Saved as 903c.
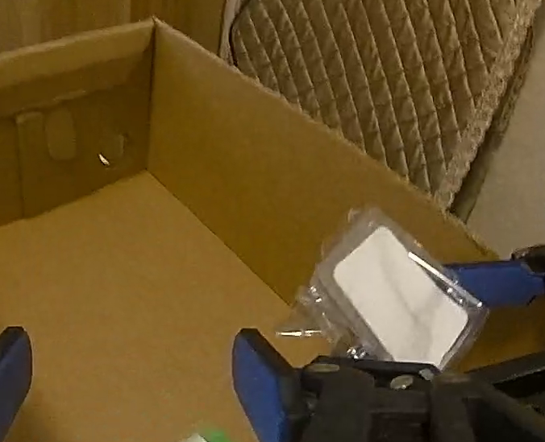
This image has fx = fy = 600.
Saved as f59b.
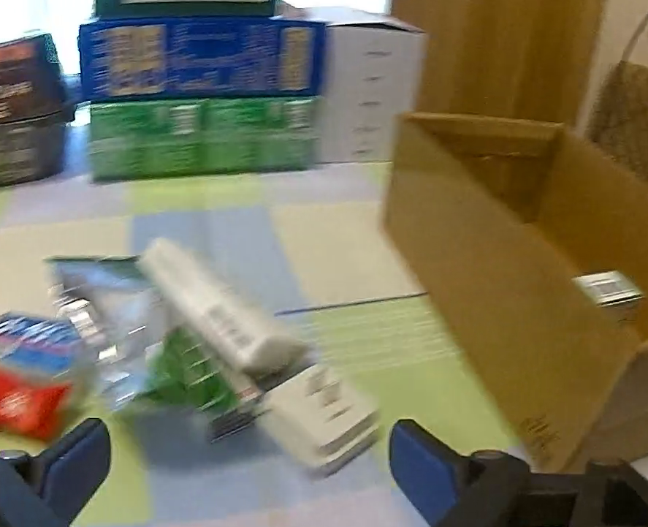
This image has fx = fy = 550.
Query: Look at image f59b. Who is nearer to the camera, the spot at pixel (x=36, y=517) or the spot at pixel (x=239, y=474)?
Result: The spot at pixel (x=36, y=517).
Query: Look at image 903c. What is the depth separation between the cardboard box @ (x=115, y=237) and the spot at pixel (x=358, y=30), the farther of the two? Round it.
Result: 33 cm.
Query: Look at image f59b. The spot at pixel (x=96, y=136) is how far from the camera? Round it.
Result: 55 cm.
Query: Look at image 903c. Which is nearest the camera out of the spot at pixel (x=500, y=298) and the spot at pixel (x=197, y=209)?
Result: The spot at pixel (x=500, y=298).
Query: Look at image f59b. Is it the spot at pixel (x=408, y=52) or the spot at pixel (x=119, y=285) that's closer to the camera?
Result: The spot at pixel (x=119, y=285).
